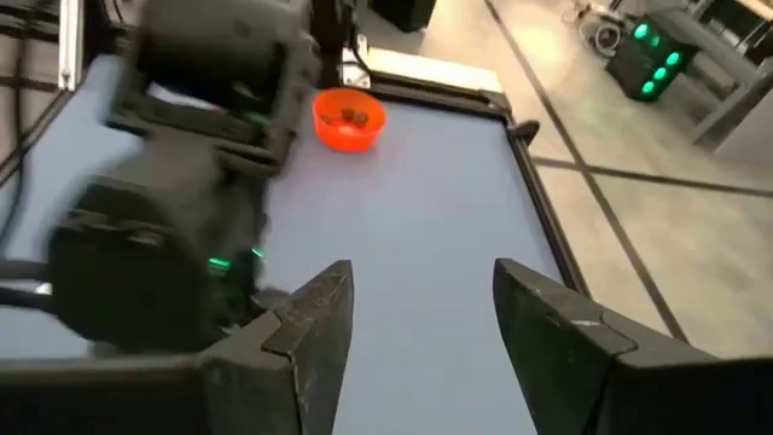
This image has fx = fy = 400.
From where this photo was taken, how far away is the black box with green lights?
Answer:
approximately 289.1 cm
